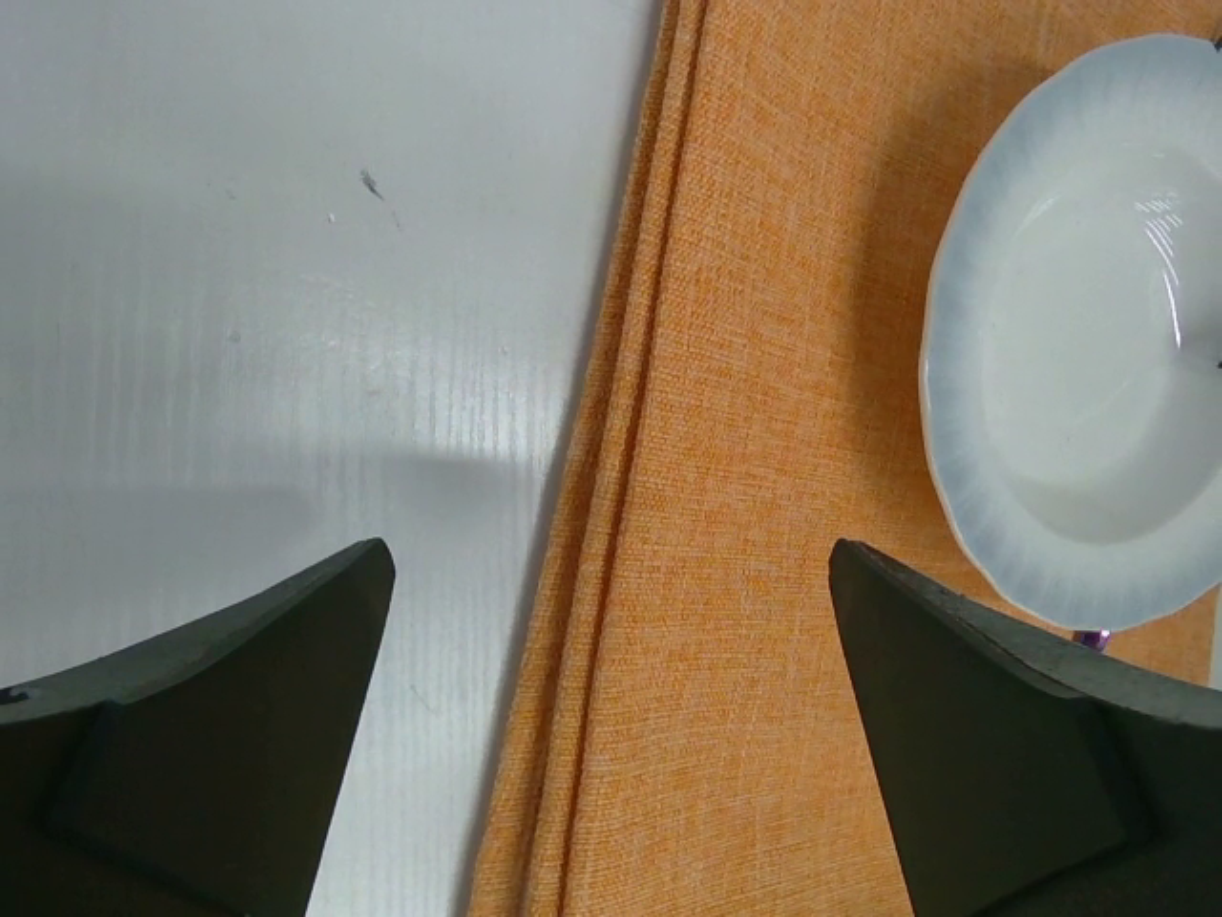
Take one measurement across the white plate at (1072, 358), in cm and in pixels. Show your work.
Real span: about 19.1 cm
Edge pixels: (1071, 65), (1071, 625)
Span in the image = 625 - 65 = 560 px
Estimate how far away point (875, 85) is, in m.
0.238
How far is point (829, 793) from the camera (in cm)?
27.1
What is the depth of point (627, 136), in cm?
21.1
